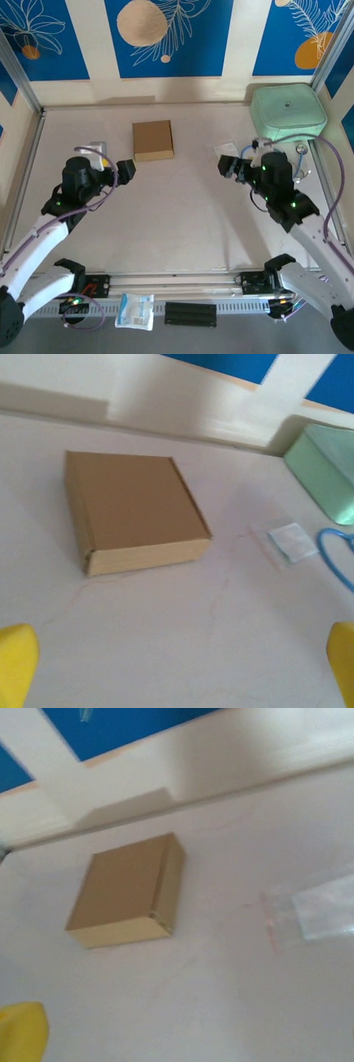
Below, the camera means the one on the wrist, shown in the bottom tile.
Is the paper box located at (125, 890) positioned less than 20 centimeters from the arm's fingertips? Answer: no
